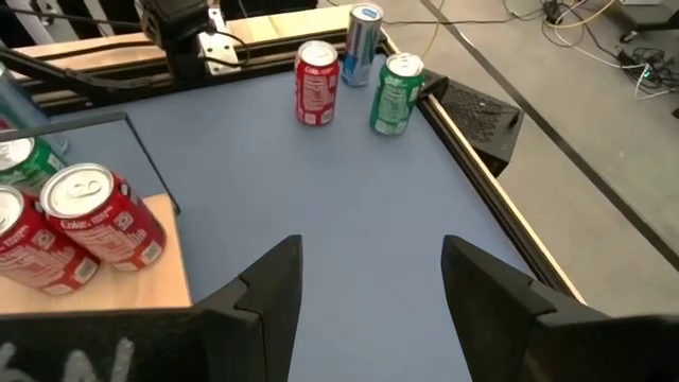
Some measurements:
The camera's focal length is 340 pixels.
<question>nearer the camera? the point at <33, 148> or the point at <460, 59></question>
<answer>The point at <33, 148>.</answer>
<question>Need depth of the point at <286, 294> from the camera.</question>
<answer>The point at <286, 294> sits about 8.2 cm away.</answer>
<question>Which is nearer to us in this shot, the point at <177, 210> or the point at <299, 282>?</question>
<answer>The point at <299, 282>, I think.</answer>
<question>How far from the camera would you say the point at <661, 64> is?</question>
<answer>Approximately 227.0 cm.</answer>
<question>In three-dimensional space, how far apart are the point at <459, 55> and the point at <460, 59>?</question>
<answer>I'd say 4.0 cm.</answer>
